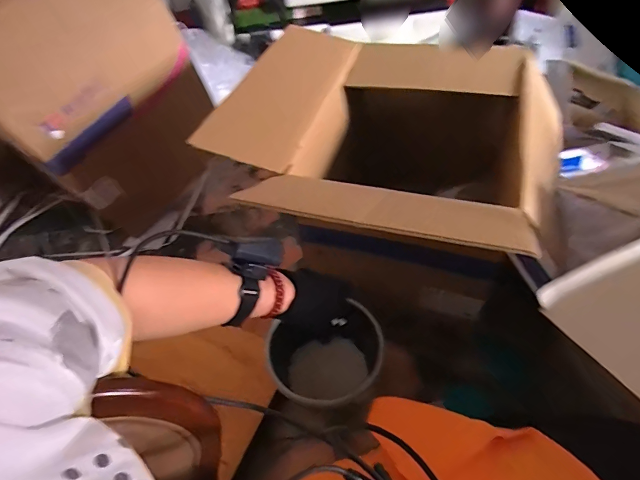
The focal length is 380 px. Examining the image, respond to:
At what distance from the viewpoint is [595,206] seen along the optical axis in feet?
2.036

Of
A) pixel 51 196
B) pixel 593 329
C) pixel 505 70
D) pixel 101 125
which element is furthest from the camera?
pixel 51 196

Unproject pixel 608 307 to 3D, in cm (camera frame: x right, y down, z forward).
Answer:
(28.6, 6.7, 37.7)

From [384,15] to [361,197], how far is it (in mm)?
1644

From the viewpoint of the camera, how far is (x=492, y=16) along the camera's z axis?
1.834m

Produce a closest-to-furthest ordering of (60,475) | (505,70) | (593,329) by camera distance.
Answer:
(60,475) < (593,329) < (505,70)

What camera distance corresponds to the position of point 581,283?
0.402 meters

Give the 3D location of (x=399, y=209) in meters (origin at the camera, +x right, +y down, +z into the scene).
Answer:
(0.138, -0.053, 0.663)

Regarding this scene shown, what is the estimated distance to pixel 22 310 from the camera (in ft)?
0.724

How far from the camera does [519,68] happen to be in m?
0.800

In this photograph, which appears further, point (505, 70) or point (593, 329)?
point (505, 70)

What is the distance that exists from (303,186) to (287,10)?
1344mm

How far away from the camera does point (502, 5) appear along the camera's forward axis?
184.4 cm

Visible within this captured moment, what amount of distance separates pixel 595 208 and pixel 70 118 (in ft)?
3.869

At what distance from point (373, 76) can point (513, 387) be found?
31.77 inches

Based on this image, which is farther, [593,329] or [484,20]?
[484,20]

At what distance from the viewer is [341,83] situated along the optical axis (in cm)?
89.9

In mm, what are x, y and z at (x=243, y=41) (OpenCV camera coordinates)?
(-333, -864, 1660)

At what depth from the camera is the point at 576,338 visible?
0.382 m

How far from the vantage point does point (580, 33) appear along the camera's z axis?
1.502 meters

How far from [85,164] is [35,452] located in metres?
1.089

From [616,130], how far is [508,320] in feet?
1.799

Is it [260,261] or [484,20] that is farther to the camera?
[484,20]
